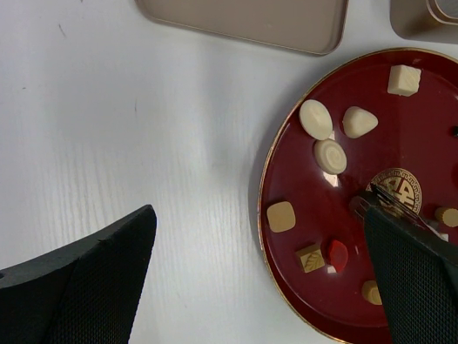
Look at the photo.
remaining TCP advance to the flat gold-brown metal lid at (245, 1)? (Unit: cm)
22.8 centimetres.
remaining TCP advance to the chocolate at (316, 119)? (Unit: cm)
15.4 centimetres.
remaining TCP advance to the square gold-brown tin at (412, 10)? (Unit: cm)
22.7 centimetres.
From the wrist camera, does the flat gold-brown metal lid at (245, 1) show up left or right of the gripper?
Left.
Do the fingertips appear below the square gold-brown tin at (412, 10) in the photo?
Yes.
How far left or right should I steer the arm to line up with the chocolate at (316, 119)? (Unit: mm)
Right by 49 millimetres.
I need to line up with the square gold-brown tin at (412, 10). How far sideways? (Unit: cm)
Right by 13.7 centimetres.
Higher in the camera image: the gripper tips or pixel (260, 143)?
Pixel (260, 143).
